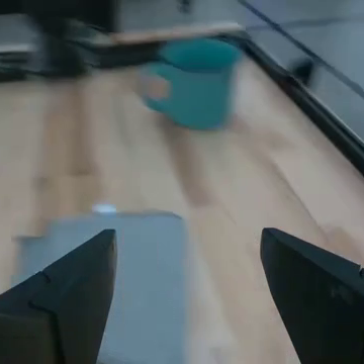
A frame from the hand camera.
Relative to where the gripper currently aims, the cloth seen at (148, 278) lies 1 inch to the left and 5 inches down.
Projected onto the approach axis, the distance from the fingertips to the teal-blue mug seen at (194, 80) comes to 14 inches.
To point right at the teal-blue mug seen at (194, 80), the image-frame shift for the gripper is up.
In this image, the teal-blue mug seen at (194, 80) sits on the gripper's right.
